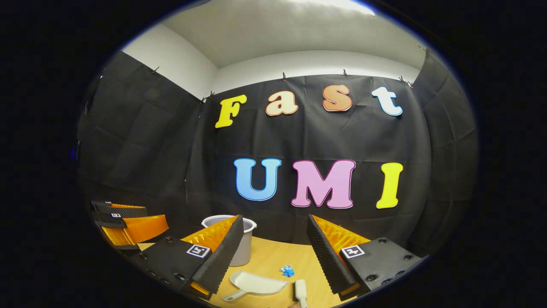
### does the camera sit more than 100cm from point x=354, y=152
no

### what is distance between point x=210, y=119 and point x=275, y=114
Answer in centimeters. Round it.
about 52cm

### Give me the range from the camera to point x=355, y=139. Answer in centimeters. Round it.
about 66cm

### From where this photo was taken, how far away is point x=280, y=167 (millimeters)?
about 753mm

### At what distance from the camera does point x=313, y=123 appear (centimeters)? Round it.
about 76cm

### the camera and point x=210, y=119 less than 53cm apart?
no

